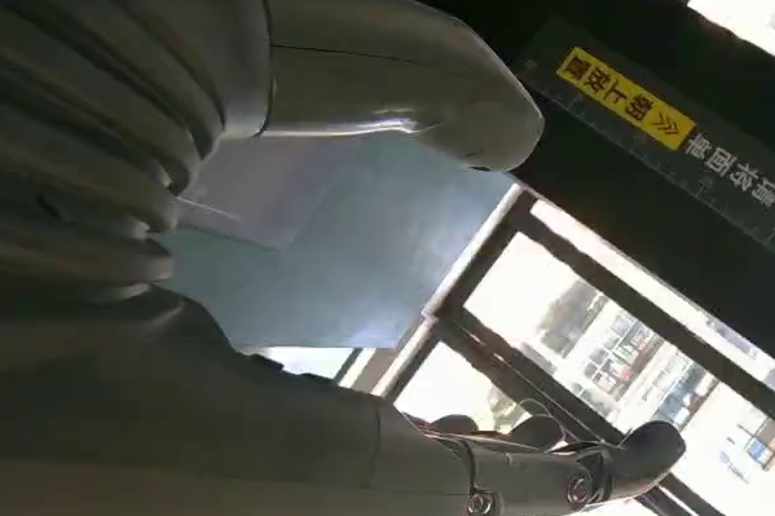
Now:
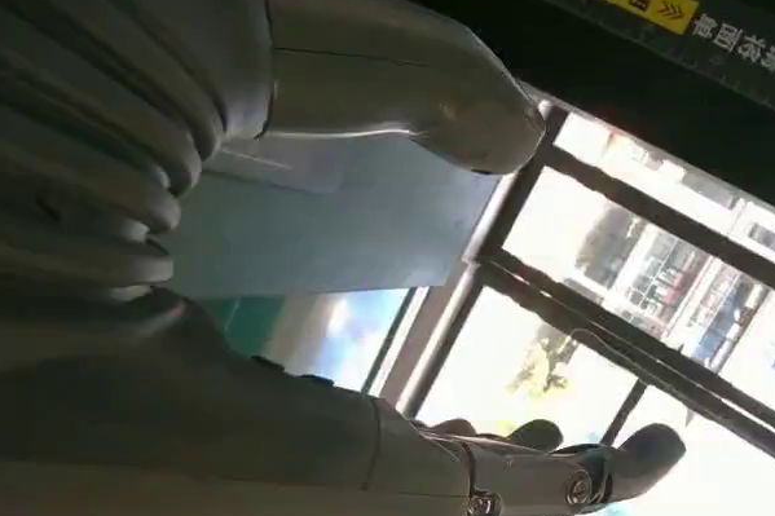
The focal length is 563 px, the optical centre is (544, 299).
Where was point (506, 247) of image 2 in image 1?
[467, 306]
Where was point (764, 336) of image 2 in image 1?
[710, 424]
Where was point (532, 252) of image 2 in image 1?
[492, 315]
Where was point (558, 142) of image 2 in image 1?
[533, 211]
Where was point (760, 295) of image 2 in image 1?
[710, 383]
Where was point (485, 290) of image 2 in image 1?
[440, 345]
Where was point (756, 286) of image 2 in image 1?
[707, 374]
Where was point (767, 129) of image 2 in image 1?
[751, 261]
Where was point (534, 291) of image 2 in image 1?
[489, 353]
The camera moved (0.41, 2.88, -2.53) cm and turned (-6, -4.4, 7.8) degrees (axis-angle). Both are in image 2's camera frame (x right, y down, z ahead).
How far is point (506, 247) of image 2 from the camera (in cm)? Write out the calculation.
Match in image 1: (467, 306)
Lens distortion: small
Corrected for the turn = (467, 306) rotated by (6, 4.4, -7.8) degrees = (508, 255)
Parallax in y = 255 - 247 = 8 px, too small to triangulate
Depth by eye ≈ 263.5 cm
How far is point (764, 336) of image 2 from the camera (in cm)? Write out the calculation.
Match in image 1: (710, 424)
Lens distortion: small
Corrected for the turn = (710, 424) rotated by (6, 4.4, -7.8) degrees = (767, 339)
Parallax in x = 767 - 764 = 3 px, too small to triangulate
Depth by eye ≈ 241.9 cm
